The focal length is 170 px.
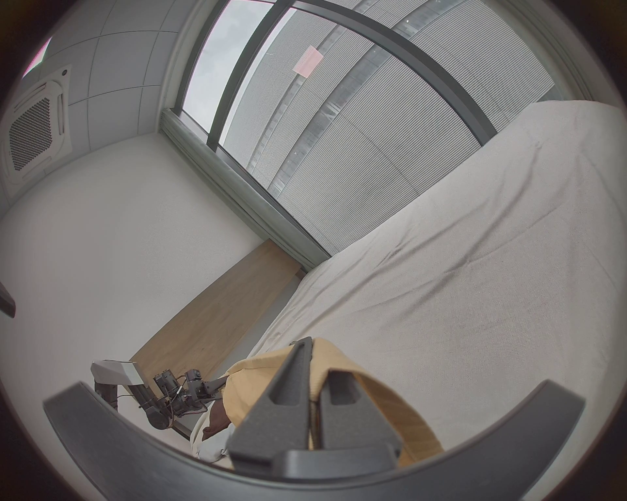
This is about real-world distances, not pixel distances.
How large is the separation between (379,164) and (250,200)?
3.259 feet

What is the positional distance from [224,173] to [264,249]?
74.2cm

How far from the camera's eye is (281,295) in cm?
133.1

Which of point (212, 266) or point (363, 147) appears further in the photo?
point (212, 266)

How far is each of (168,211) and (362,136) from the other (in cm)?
154.6

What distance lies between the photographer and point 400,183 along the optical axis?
3.061ft

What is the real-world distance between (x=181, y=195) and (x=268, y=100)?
3.537ft

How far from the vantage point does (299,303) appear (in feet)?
3.194

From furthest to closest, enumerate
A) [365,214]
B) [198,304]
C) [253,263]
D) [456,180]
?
[253,263]
[365,214]
[198,304]
[456,180]

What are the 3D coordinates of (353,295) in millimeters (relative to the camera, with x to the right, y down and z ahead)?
(140, 153, 567)

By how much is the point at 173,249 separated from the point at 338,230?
48.94 inches

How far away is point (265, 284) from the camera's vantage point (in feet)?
4.055

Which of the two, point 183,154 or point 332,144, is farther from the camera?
point 183,154

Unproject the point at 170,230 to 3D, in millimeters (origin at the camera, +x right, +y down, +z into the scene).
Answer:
(-1087, -159, 1056)

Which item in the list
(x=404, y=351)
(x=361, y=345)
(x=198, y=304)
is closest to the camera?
(x=404, y=351)

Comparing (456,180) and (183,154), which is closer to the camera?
(456,180)

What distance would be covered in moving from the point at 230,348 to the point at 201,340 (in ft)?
0.581

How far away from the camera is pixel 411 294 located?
0.348m

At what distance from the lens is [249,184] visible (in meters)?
1.383

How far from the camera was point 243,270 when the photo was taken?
120.2 centimetres

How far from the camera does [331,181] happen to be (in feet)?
3.710

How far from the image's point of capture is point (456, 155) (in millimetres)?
699

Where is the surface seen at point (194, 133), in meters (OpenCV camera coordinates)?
(-1.151, -1.149, 1.230)
